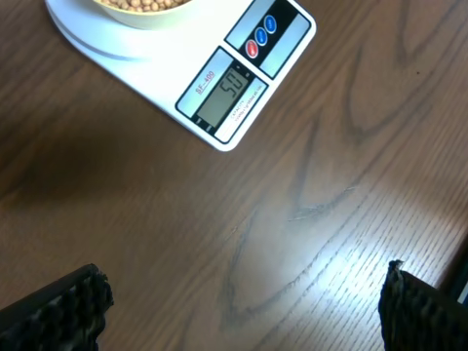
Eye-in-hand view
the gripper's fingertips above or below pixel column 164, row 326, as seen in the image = Above.
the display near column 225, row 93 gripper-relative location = Left 0.8in, up 0.6in, forward 8.2in.
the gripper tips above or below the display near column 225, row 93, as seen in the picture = Below.
